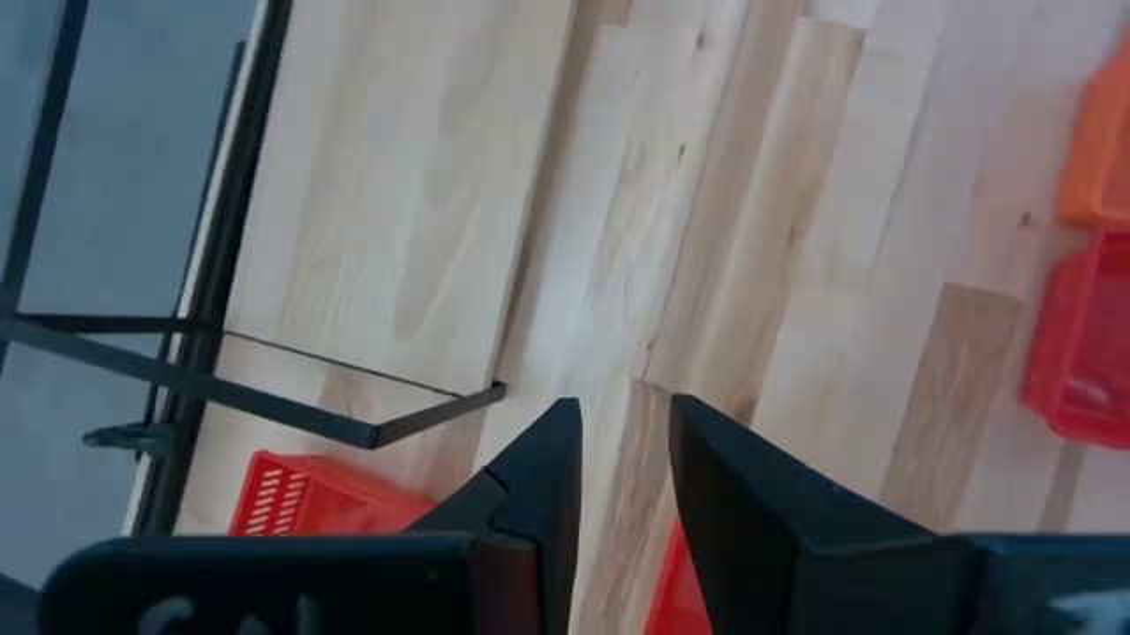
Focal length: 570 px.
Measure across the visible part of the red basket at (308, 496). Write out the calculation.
True size ~ 11.0 cm
Edge pixels: (241, 493), (410, 493)
Size in pixels = 410 - 241 = 169 px
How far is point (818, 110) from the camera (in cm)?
37.3
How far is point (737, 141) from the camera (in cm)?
38.2
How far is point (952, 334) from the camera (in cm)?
35.7
